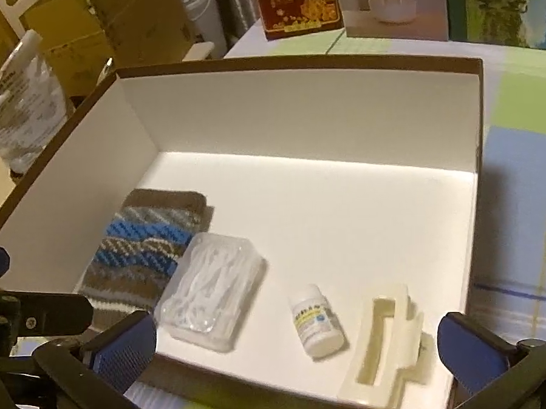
Question: Moving the center of a region of interest from the knitted striped pouch over to the cream hair clip, is the horizontal move to the right or left?
Answer: right

Question: If the small white bottle at <320, 319> and the knitted striped pouch swapped places, which one would move leftward in the picture, the knitted striped pouch or the small white bottle at <320, 319>?
Answer: the small white bottle

